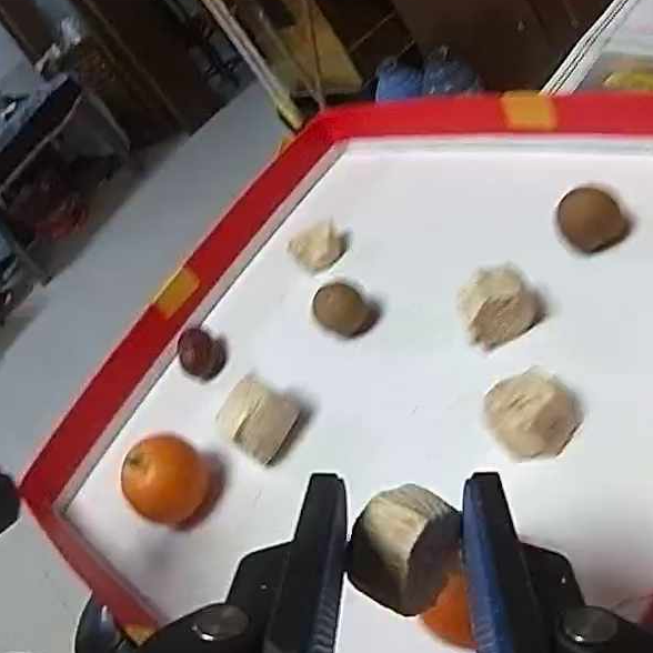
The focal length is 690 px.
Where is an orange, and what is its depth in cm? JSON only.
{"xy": [162, 472], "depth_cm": 23.1}
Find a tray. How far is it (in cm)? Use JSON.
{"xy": [440, 191], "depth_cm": 31.4}
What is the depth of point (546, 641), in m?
0.08
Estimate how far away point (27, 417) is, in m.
2.27
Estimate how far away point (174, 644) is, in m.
0.07
